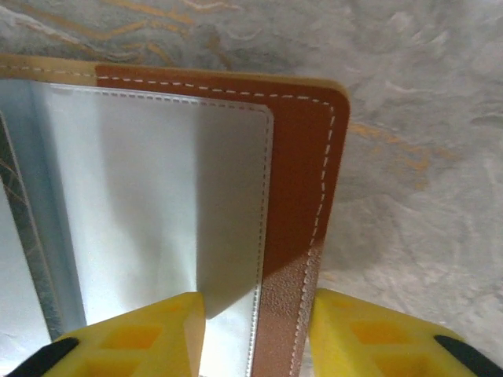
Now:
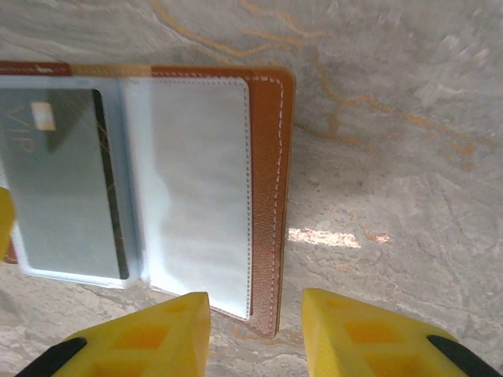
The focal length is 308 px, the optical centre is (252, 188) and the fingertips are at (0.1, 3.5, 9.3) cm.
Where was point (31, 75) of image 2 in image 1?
out of view
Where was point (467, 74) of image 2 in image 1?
[421, 66]
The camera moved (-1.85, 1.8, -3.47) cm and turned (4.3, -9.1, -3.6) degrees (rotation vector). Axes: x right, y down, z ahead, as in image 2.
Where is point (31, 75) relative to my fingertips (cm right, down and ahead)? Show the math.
Same point in image 1: out of view, so can't triangulate
Depth ≈ 12.8 cm
Right of the camera ≈ -9.3 cm
Down from the camera ≈ -4.8 cm
From the fingertips = (right, down, depth) - fingertips = (-9.3, -4.8, 12.8) - (0.1, 3.5, 9.3) = (-9.4, -8.3, 3.5) cm
Between the fingers? no
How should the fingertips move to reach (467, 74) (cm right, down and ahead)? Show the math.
Same point in image 1: (421, 66)
Lens distortion: small
Corrected for the turn = (421, 66) rotated by (-4.3, 9.1, 3.6) degrees = (493, 93)
Shift in x = 493 - 467 = 26 px
Pixels from centre = 493 - 252 = 241 px
Depth = (focal length × move right - pixels from centre × move ahead) / shift = (308 × (-1.85) - 241 × (-3.47)) / 26 = (-569.8 - (-836.27)) / 26 = 266.47 / 26 = 10.2 cm
Right of the camera = (x - centre x) × depth / focal length = (467 - 252) × 10.2 / 308 = 7.1 cm
Down from the camera = (y - centre y) × depth / focal length = (74 - 188) × 10.2 / 308 = -3.8 cm
From the fingertips = (right, down, depth) - fingertips = (7.1, -3.8, 10.2) - (0.1, 3.5, 9.3) = (7.0, -7.3, 0.9) cm
Between the fingers? no
